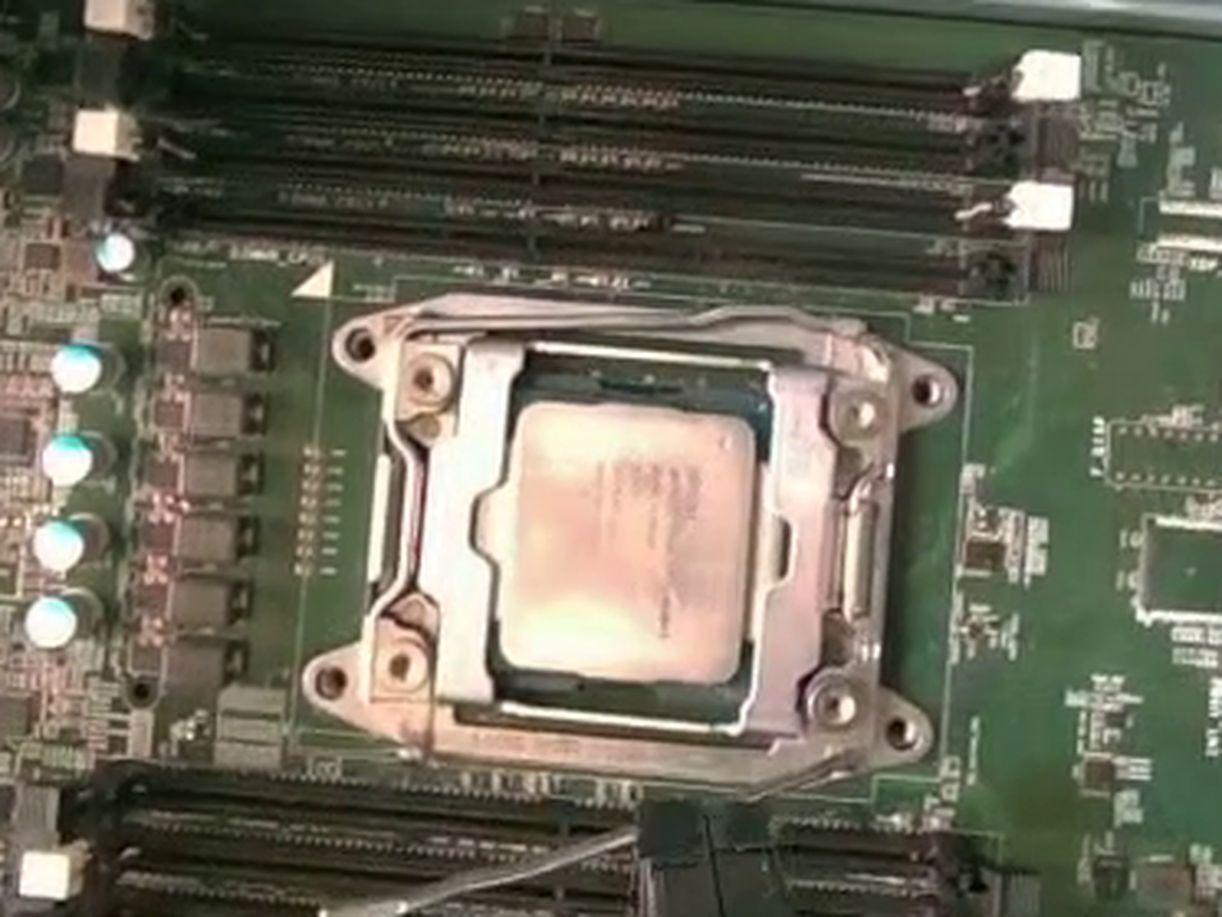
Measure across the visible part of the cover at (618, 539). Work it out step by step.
Real size ≈ 8.3 cm
Opposite edges: (374, 521), (888, 560)
Size in the image = sqrt((888 - 374)^2 + (560 - 521)^2) = 515 px
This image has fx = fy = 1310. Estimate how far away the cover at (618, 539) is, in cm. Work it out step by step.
Distance from the camera = focal length * real size / size in the image = 1310 * 8.3 / 515 = 21.1 cm
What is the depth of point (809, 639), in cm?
20.6
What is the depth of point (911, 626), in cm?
21.4
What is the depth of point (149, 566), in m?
0.216
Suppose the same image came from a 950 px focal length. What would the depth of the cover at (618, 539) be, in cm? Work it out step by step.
Distance from the camera = focal length * real size / size in the image = 950 * 8.3 / 515 = 15.3 cm
